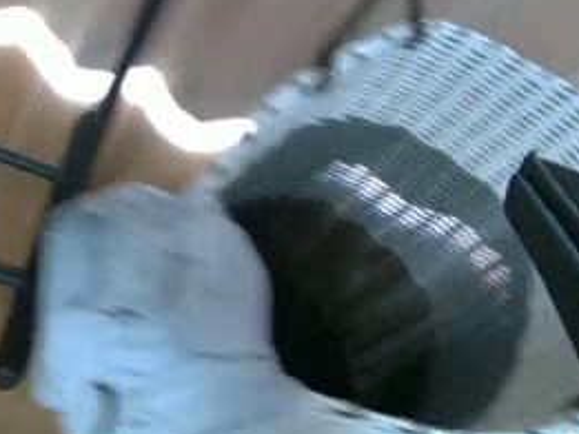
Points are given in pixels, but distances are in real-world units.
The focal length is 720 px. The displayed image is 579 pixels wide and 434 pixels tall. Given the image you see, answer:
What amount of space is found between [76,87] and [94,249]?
59.4 cm

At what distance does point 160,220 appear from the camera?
0.388m

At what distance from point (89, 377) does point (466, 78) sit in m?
0.495

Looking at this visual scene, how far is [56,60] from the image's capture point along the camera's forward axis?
91.6 centimetres

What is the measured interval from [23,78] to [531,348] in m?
0.658

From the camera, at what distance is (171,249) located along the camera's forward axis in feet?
1.241

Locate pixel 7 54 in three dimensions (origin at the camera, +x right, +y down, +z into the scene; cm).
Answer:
(-36.0, -20.9, 88.2)

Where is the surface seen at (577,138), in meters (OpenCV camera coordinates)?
(0.282, -0.078, 0.748)

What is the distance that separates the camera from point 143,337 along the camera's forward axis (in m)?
0.382

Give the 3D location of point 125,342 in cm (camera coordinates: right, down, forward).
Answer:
(-8.9, 6.8, 38.1)

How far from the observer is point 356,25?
2.790ft

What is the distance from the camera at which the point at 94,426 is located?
0.410m

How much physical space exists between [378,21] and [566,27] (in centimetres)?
20.3

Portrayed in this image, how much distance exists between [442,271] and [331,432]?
490mm

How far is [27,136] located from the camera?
84.8cm

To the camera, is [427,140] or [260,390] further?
[427,140]

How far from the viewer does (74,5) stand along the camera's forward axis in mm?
919

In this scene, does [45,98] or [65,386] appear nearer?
[65,386]

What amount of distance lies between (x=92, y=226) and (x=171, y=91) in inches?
24.96

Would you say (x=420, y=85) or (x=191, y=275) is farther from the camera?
(x=420, y=85)

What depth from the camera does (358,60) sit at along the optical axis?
2.004 ft
